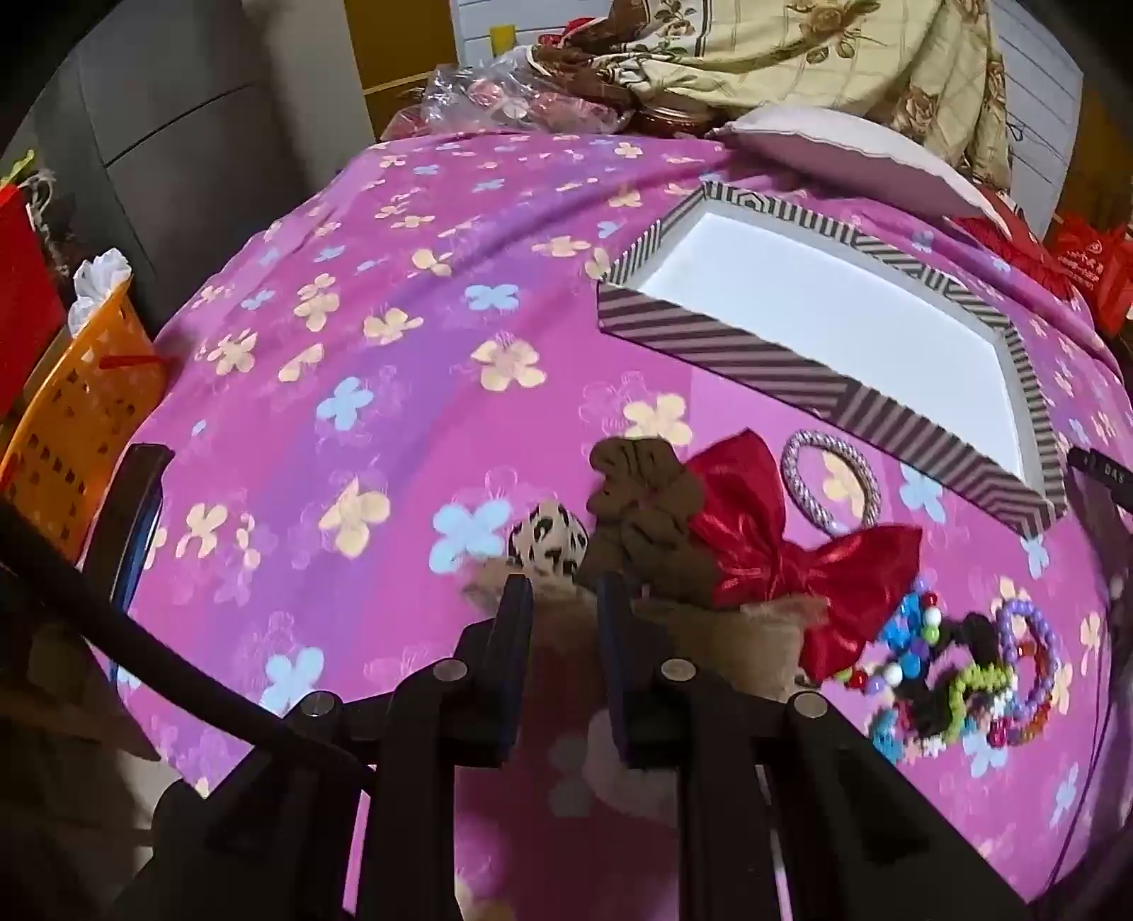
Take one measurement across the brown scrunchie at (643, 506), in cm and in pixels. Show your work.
Physical size ≈ 5.3 cm
Edge pixels: (646, 584), (664, 440)
Size in the image = sqrt((664 - 646)^2 + (584 - 440)^2) = 145 px
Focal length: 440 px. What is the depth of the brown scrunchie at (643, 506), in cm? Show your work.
Depth = focal length * physical size / size in the image = 440 * 5.3 / 145 = 16.1 cm
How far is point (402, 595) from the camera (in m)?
0.177
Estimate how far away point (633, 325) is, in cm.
24.0
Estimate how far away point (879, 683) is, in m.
0.131
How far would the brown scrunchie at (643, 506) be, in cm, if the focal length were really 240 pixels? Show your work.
Depth = focal length * physical size / size in the image = 240 * 5.3 / 145 = 8.8 cm
